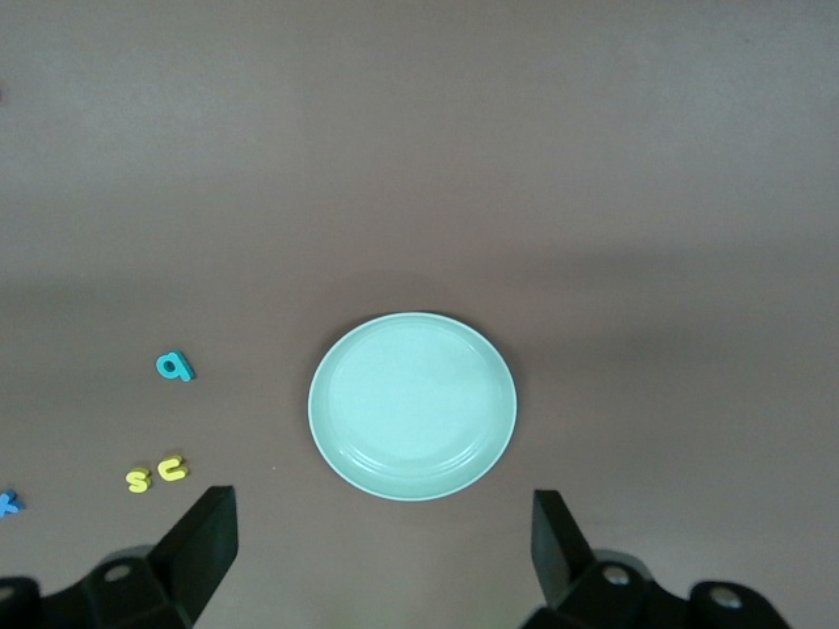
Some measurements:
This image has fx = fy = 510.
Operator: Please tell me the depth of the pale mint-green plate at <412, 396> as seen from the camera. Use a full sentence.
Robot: From where the picture was taken, the pale mint-green plate at <412, 396> is about 50.0 cm away.
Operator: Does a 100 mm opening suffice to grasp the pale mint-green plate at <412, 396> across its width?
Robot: no
